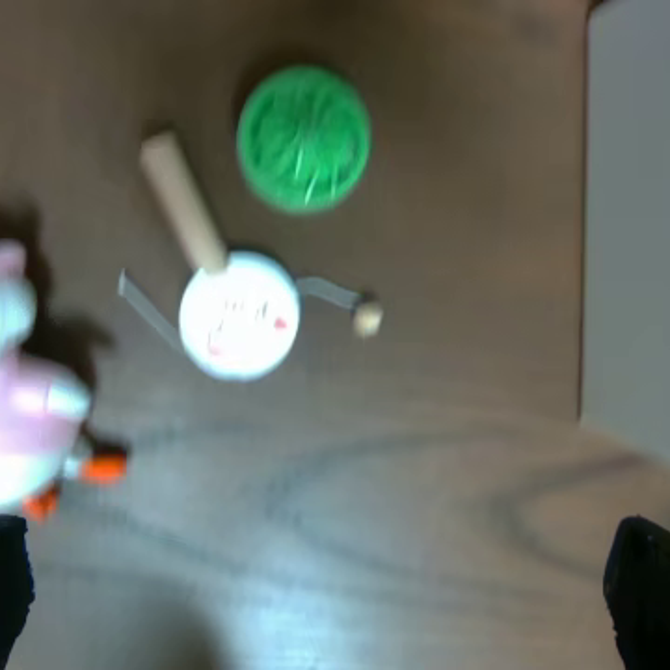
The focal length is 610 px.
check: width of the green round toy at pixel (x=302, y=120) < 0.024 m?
Nope.
